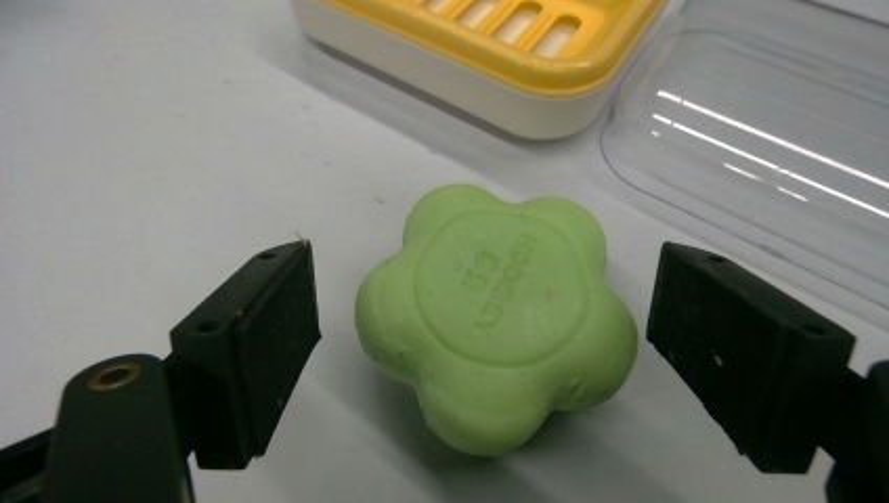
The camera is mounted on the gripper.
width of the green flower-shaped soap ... 6 cm
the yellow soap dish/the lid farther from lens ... the lid
